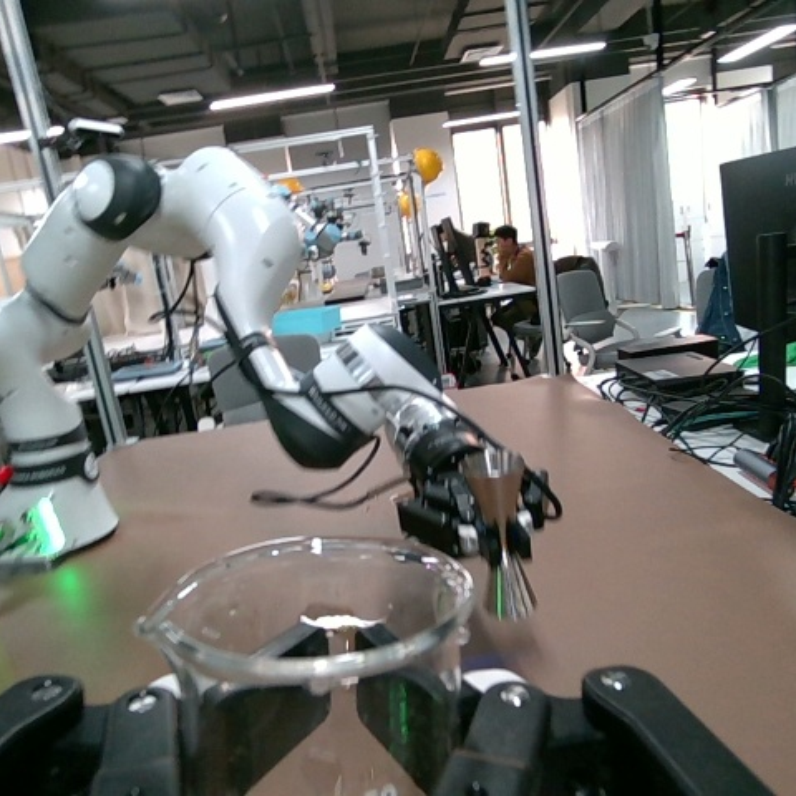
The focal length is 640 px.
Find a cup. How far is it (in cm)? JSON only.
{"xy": [315, 697], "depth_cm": 10.1}
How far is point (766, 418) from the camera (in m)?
1.04
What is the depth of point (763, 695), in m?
0.51
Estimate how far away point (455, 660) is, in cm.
11.4
